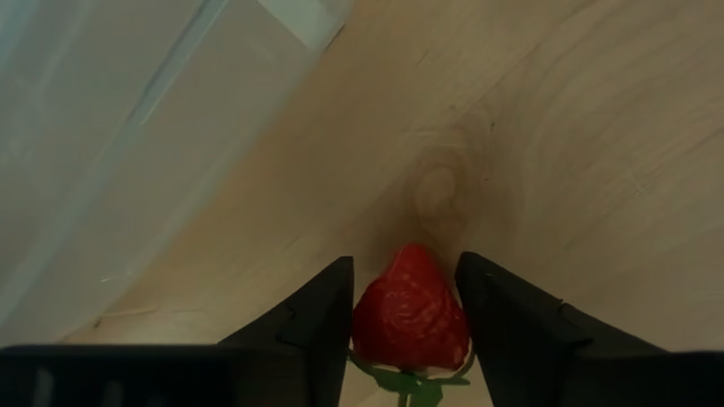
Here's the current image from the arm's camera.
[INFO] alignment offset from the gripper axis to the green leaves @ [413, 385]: right: 0.2 cm / down: 1.7 cm
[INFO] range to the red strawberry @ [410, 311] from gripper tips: 2.4 cm
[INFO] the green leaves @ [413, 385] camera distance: 9.0 cm
